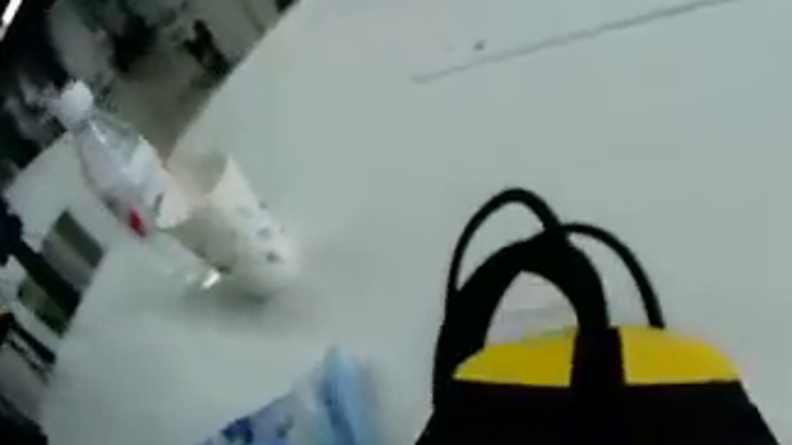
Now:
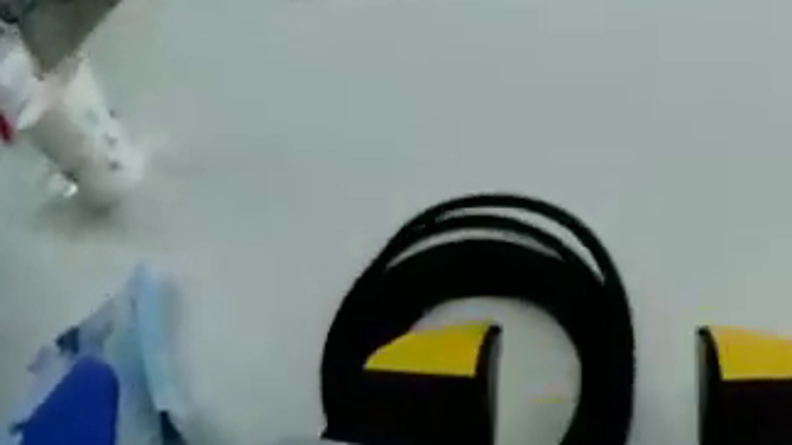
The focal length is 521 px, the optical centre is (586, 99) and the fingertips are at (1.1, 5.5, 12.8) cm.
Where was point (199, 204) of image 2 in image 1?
[369, 291]
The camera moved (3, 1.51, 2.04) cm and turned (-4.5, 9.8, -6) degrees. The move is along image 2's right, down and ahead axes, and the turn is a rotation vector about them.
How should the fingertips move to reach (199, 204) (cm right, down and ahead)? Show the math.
Same point in image 1: (369, 291)
Lens distortion: too large to triangulate
Depth ≈ 21.4 cm
Right of the camera ≈ -20.4 cm
Down from the camera ≈ 5.5 cm
From the fingertips = (right, down, depth) - fingertips = (-20.4, 5.5, 21.4) - (1.1, 5.5, 12.8) = (-21.5, 0.0, 8.6) cm
Would the fingertips close on that exact spot? no
